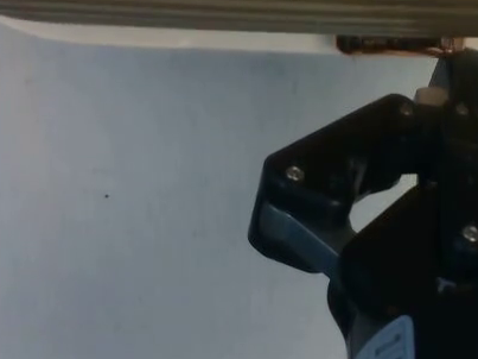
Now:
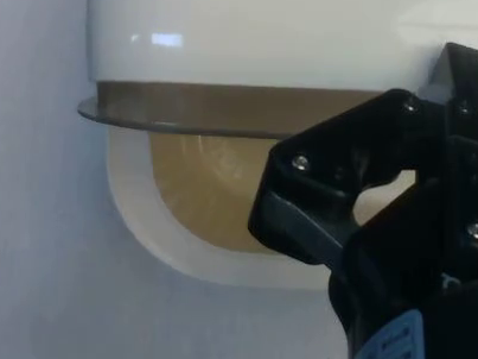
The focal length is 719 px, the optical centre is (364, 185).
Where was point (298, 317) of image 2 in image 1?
[236, 102]
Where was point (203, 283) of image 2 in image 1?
[96, 56]
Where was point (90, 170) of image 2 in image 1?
out of view
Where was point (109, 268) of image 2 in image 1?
out of view
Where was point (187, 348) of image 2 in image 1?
[91, 146]
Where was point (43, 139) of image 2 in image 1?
out of view
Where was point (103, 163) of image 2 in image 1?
out of view
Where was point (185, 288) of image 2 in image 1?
[72, 63]
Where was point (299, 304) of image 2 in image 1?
[236, 84]
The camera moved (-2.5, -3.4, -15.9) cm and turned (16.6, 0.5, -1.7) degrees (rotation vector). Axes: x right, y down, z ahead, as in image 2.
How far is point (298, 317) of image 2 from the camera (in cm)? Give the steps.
In image 1: (236, 102)
Lens distortion: small
With the camera's turn undone = (236, 102) rotated by (-16.6, -0.5, 1.7) degrees = (228, 308)
Disparity in x = 228 - 298 = -70 px
Pixels from centre = 228 - 364 = -136 px
Depth = (focal length * move right - pixels from centre * move ahead) / disparity = (719 * (-2.5) - (-136) * (-15.9)) / (-70) = (-1797.5 - 2162.4) / (-70) = -3959.9 / (-70) = 56.6 cm
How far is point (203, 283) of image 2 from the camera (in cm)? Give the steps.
In image 1: (96, 56)
Lens distortion: small
With the camera's turn undone = (96, 56) rotated by (-16.6, -0.5, 1.7) degrees = (93, 258)
Disparity in x = 93 - 203 = -110 px
Pixels from centre = 93 - 364 = -271 px
Depth = (focal length * move right - pixels from centre * move ahead) / disparity = (719 * (-2.5) - (-271) * (-15.9)) / (-110) = (-1797.5 - 4308.9) / (-110) = -6106.4 / (-110) = 55.5 cm
